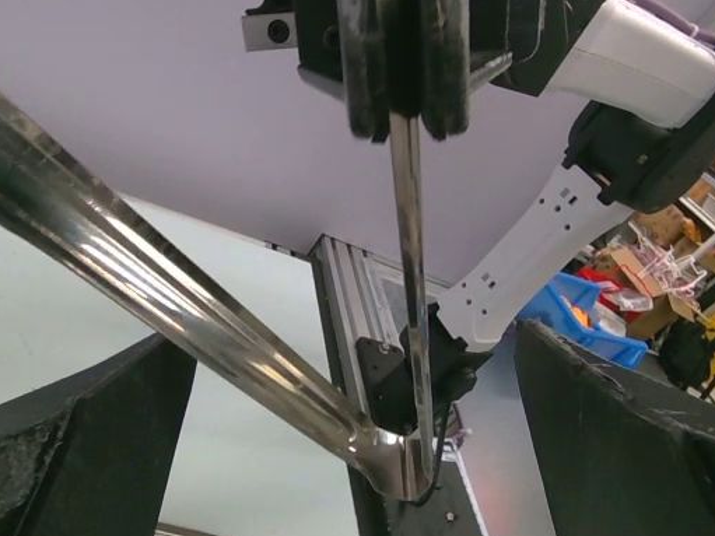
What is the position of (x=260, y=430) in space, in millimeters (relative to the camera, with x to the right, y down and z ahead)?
(-92, 154, 519)

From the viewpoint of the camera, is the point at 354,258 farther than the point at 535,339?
Yes

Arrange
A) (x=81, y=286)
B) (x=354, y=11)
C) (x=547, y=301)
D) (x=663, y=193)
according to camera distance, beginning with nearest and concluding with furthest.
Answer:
(x=354, y=11), (x=663, y=193), (x=81, y=286), (x=547, y=301)

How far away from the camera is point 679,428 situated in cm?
7.7

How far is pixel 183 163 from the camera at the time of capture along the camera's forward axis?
2.395 feet

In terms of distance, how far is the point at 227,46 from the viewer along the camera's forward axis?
647mm

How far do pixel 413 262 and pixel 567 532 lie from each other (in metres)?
0.07

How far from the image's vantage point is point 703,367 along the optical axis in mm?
2716

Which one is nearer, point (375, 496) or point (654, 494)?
point (654, 494)

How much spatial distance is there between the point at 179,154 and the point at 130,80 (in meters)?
0.11

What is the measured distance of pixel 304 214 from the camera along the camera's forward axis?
82.1 centimetres

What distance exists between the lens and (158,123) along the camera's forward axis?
0.69 metres

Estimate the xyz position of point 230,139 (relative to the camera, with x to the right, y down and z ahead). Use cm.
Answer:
(-16.8, -17.0, 72.2)

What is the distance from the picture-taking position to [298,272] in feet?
2.47

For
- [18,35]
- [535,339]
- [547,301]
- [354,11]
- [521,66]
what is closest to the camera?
[354,11]

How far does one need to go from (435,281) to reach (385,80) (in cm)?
88.1

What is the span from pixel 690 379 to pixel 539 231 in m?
2.83

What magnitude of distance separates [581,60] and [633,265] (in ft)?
10.43

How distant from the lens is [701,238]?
3.24 meters

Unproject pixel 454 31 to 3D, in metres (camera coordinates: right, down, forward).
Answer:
(0.012, -0.030, 0.068)

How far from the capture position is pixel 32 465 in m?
0.08

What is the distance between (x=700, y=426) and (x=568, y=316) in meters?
0.82

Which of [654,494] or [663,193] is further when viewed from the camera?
[663,193]
